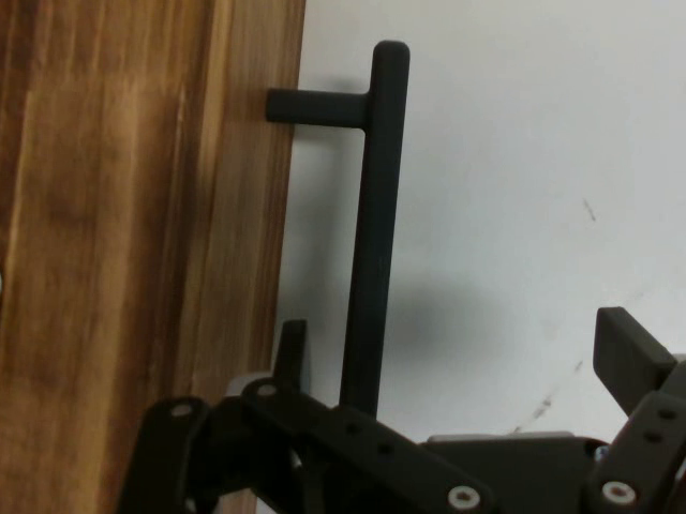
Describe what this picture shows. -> A black gripper is positioned around a black bar handle fixed to a brown wooden panel, with a scuffed white surface behind it.
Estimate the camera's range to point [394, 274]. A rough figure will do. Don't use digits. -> Three hundred seven millimetres
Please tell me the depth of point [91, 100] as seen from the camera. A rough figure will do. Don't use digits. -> One hundred ninety-two millimetres
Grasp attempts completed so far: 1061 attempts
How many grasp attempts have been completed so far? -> 1061 attempts
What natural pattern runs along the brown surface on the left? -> Woodgrain
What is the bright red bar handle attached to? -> The handle is black, attached to wood
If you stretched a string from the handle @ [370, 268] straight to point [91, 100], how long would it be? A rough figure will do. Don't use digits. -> One hundred thirteen millimetres
